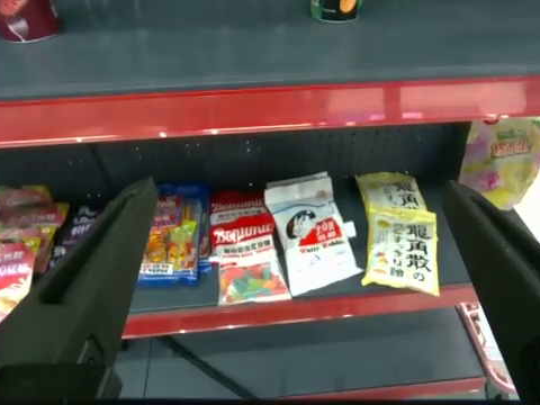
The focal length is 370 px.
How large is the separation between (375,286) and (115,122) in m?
0.51

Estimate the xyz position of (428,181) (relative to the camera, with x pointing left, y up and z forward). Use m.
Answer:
(-0.363, 0.047, 0.842)

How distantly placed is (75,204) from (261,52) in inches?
24.10

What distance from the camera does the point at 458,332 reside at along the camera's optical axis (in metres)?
0.99

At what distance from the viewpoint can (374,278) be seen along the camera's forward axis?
2.131 ft

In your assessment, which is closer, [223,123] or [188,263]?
[223,123]

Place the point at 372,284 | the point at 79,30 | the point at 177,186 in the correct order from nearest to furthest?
the point at 79,30 → the point at 372,284 → the point at 177,186

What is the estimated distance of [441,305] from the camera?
0.67 metres

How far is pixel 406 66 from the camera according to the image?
0.35 m

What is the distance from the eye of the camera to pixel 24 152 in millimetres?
731

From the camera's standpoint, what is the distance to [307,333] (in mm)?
990

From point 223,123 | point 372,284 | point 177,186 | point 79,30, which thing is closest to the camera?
point 223,123

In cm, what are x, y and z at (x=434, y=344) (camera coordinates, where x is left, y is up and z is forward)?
(-44.1, -38.1, 97.2)

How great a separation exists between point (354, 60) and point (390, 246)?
0.42 m

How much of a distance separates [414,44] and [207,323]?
52.6cm

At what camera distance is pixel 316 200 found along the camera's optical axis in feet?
2.42

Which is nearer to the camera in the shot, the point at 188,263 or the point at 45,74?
the point at 45,74

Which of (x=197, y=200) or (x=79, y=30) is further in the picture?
(x=197, y=200)

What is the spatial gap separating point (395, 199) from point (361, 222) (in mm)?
93

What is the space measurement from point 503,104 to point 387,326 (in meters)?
0.78

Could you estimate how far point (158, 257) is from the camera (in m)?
0.67

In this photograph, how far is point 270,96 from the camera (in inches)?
13.58

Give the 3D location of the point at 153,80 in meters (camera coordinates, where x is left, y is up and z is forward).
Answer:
(0.109, 0.114, 0.348)
